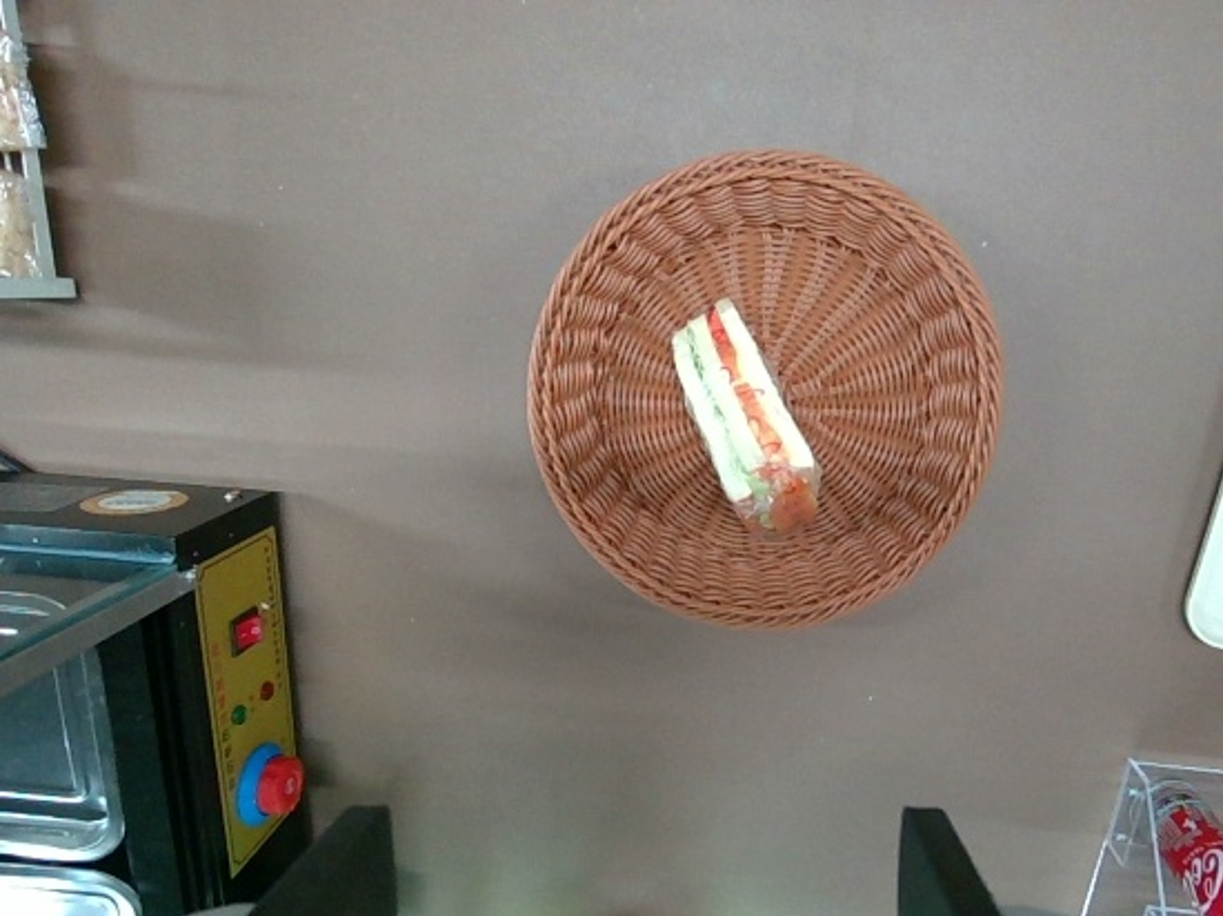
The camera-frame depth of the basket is 527 millimetres.
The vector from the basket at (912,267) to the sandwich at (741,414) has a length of 149 millimetres.
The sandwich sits 487 millimetres from the camera.
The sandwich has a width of 52 millimetres.
